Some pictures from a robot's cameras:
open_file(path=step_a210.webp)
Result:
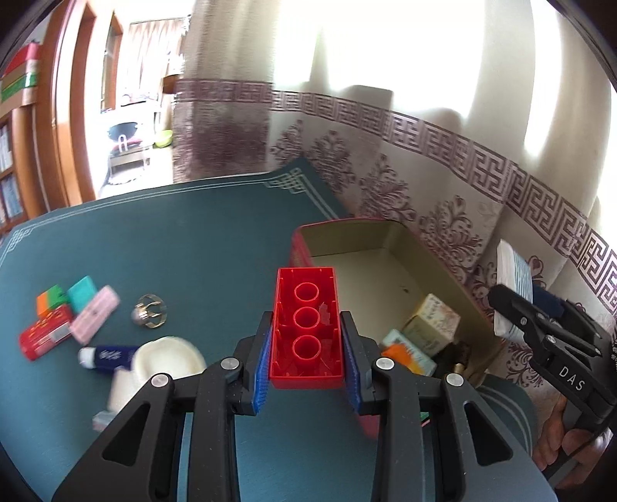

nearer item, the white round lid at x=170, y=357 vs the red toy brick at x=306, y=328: the red toy brick
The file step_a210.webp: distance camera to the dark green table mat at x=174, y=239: 307 mm
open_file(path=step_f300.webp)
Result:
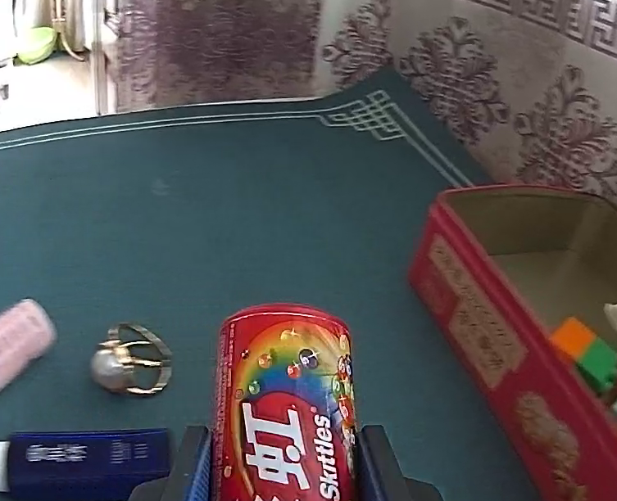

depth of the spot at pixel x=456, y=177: 444 mm
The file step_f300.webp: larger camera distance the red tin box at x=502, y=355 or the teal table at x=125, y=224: the teal table
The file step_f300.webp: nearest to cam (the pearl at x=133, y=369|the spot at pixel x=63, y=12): the pearl at x=133, y=369
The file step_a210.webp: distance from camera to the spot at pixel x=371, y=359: 82 mm
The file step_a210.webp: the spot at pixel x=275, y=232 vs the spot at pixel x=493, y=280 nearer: the spot at pixel x=493, y=280
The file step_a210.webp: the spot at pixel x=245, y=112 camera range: 414 mm
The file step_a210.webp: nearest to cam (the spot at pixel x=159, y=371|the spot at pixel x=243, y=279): the spot at pixel x=159, y=371
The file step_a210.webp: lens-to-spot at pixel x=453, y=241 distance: 251 mm
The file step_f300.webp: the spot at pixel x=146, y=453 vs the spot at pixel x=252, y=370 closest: the spot at pixel x=252, y=370
